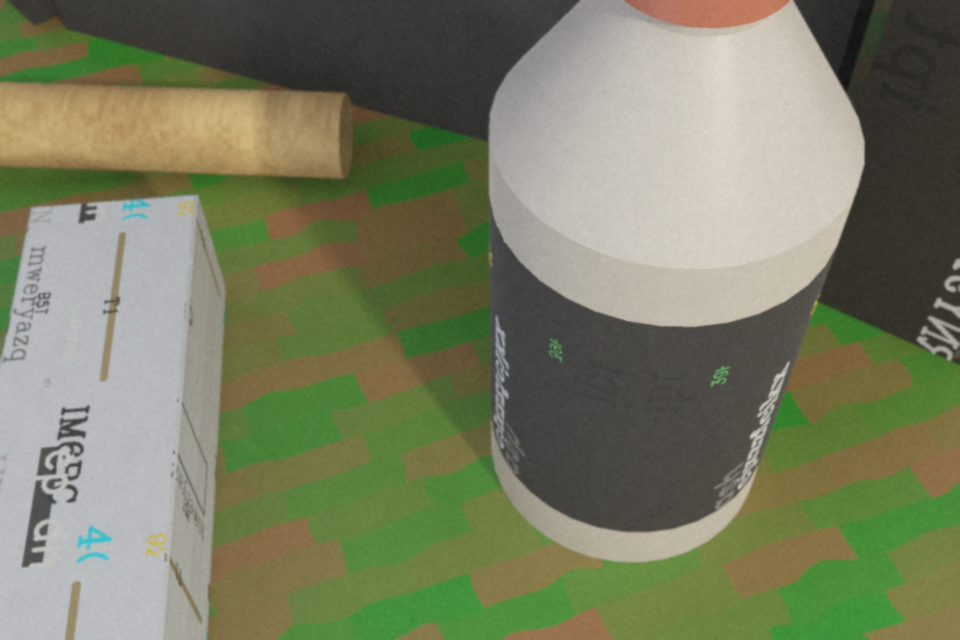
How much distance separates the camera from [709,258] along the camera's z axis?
181 mm

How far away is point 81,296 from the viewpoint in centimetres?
26.6

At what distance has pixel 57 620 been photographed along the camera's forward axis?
21.7cm

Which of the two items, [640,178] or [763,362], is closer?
[640,178]

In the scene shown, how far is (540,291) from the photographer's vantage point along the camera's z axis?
0.663ft

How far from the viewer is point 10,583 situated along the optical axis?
0.222 m

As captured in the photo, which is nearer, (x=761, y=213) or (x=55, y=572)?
(x=761, y=213)

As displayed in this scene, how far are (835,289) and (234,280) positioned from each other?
0.165 meters

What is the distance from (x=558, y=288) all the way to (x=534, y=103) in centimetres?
3.2

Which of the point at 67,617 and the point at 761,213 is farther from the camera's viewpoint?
the point at 67,617

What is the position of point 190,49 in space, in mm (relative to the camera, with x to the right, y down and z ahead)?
(-95, -88, 372)

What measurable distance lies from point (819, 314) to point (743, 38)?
6.05 inches

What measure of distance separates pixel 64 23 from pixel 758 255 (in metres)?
0.290

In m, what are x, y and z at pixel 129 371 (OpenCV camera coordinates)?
(-0.078, 0.011, 0.253)

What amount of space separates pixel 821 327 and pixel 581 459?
10.5 centimetres

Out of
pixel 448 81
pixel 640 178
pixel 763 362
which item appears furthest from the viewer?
pixel 448 81

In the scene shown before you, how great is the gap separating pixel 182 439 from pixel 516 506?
0.263 feet

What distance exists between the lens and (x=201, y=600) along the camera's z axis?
25.2cm

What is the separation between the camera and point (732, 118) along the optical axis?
0.174 metres

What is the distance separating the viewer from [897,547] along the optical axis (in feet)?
0.875

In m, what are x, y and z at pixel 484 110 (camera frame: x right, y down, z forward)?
(0.001, -0.063, 0.342)

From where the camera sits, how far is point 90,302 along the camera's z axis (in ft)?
0.868

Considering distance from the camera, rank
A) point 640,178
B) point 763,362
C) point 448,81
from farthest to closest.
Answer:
point 448,81
point 763,362
point 640,178
